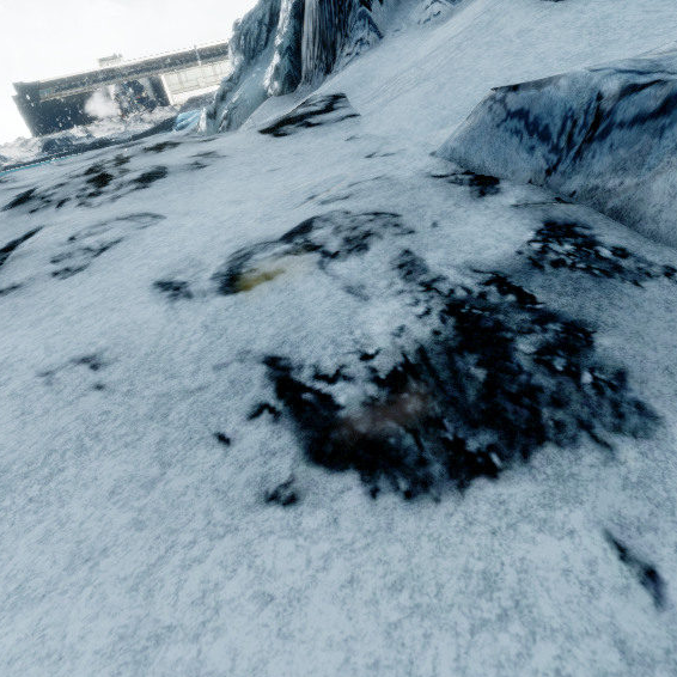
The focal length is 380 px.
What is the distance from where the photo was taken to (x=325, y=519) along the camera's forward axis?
3.32 feet

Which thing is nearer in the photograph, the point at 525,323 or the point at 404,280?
the point at 525,323

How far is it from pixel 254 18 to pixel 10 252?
1373cm

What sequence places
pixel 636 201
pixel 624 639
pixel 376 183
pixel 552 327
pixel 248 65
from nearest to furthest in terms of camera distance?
pixel 624 639
pixel 552 327
pixel 636 201
pixel 376 183
pixel 248 65

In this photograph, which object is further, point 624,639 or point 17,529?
point 17,529

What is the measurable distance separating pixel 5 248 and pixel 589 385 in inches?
192

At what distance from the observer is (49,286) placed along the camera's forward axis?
265 centimetres

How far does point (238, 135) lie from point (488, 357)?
703 cm

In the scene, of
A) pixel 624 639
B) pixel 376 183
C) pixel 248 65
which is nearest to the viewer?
pixel 624 639

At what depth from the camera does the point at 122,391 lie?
5.09ft

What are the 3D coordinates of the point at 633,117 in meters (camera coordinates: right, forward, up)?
(1.66, 2.22, 1.24)

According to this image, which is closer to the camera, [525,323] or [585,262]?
[525,323]

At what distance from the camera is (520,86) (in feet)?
8.99

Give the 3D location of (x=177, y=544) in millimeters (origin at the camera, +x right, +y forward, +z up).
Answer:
(-438, 1024, -559)

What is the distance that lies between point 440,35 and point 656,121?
20.0 ft

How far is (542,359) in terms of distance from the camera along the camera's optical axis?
1.40 metres

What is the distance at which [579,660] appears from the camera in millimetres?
789

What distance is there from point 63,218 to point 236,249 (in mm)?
3040

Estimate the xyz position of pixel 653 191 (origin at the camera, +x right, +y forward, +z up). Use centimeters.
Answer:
(168, 212, 78)

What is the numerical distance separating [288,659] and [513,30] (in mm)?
6609

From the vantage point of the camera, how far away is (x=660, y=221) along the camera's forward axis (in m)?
2.08

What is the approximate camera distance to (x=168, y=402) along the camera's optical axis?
1458 millimetres

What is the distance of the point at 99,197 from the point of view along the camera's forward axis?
455cm
